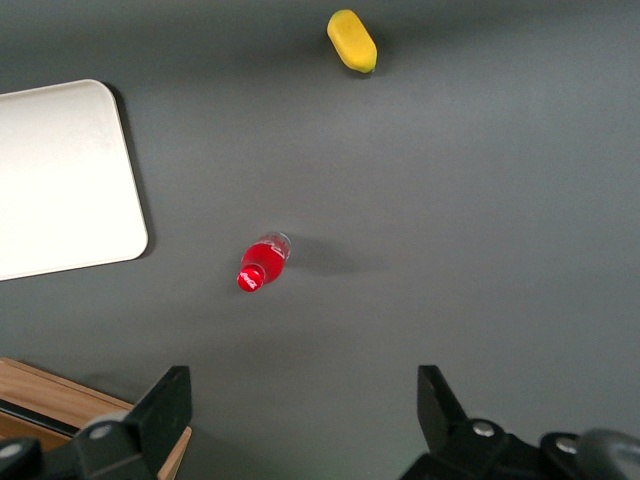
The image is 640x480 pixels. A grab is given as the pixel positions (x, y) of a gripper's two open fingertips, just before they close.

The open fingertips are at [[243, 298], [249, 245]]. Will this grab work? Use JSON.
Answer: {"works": true}

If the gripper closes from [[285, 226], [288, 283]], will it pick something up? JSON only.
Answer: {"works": false, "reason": "misses"}

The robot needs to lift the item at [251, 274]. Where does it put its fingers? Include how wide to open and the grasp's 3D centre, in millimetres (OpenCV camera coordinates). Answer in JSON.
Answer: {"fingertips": [[226, 266], [285, 273]], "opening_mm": 68, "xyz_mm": [-79, 34, 443]}

